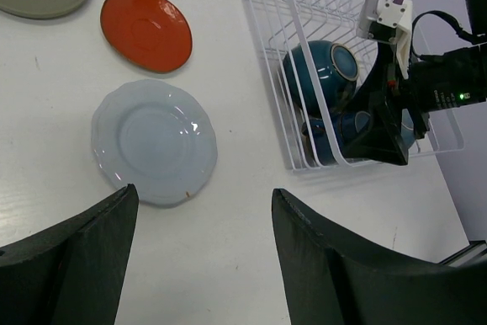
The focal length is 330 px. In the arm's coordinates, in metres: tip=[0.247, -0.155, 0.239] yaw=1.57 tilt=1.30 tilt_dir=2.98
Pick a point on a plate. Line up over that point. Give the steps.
Plate: at (153, 137)
Where the gripper would land: (102, 242)
Gap right in the picture ≈ 0.042 m
Gap up in the picture ≈ 0.125 m
Picture right, in the arm's axes = (cos(yaw), sin(yaw)) = (cos(1.57), sin(1.57)) = (0.001, 1.000)
Picture up, in the arm's axes = (-sin(yaw), cos(yaw)) = (-1.000, 0.001)
Move = gap right × picture right + gap up × picture up = 0.042 × (0.001, 1.000) + 0.125 × (-1.000, 0.001) = (-0.125, 0.042) m
New position = tip + move = (0.247, -0.155) + (-0.125, 0.042) = (0.122, -0.113) m
Distance to move = √((-0.125)² + 0.042²) = 0.132 m
Already lined up (within 0.02 m)? 0.132 ≥ 0.02, so no
